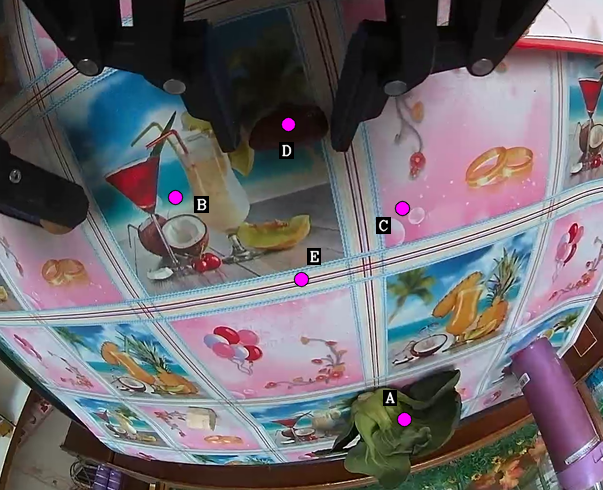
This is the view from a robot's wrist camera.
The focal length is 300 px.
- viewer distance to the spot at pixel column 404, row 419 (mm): 223
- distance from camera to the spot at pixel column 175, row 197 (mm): 136
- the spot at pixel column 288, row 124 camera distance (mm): 110
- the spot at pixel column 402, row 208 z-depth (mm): 148
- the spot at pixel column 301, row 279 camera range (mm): 171
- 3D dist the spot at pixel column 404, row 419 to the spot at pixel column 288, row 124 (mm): 255
